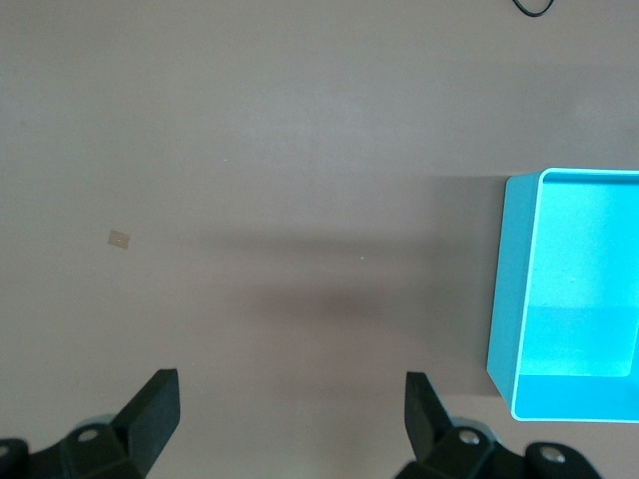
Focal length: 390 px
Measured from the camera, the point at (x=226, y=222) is 55.1 cm away.
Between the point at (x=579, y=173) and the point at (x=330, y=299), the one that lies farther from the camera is the point at (x=330, y=299).
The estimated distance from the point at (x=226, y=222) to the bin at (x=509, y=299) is 40.3 cm.
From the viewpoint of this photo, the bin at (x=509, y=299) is 51.3 cm away.
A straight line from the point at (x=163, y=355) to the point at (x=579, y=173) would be 61.3 cm long.
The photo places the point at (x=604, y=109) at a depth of 52.4 cm.
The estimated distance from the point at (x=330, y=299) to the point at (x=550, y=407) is 33.0 cm.
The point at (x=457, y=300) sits 56.9 cm from the camera.
